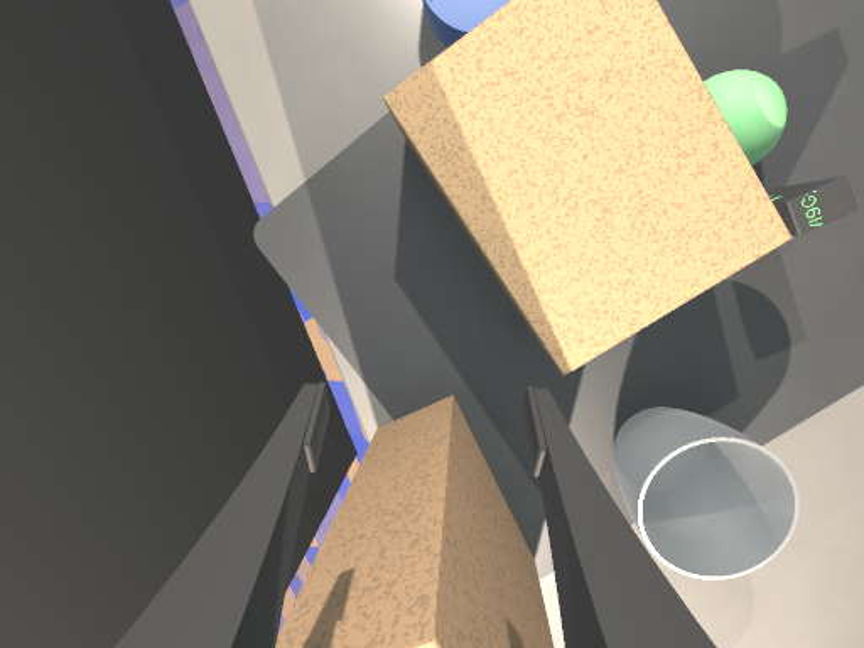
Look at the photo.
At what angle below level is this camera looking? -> 80 degrees
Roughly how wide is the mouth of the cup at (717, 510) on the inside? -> 8.2 cm
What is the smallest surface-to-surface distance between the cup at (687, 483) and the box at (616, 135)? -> 7.2 cm
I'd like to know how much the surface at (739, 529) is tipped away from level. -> 85 degrees
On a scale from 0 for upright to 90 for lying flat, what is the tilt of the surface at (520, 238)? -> 90 degrees
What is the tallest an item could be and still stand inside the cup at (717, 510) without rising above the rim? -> 7.5 cm
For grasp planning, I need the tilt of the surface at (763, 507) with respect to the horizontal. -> 86 degrees
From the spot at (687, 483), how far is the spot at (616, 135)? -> 25.3 cm
